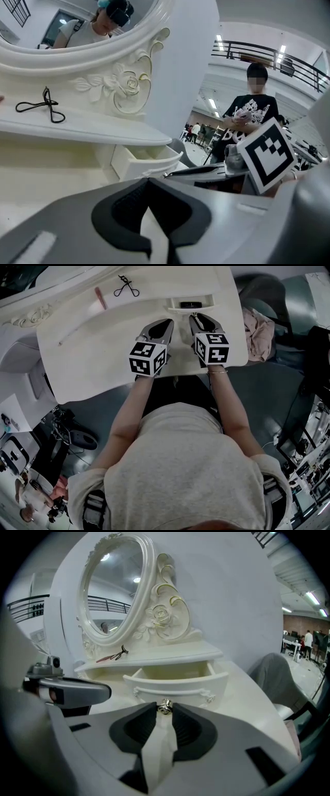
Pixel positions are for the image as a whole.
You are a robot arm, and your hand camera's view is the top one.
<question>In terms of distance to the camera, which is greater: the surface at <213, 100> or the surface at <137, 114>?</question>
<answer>surface at <213, 100></answer>
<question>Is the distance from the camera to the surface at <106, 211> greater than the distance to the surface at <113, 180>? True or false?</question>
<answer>false</answer>
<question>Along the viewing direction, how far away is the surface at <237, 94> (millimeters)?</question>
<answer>3070</answer>
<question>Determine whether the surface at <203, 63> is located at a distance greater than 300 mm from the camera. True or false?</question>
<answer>true</answer>
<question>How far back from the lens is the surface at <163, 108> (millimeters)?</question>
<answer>457</answer>
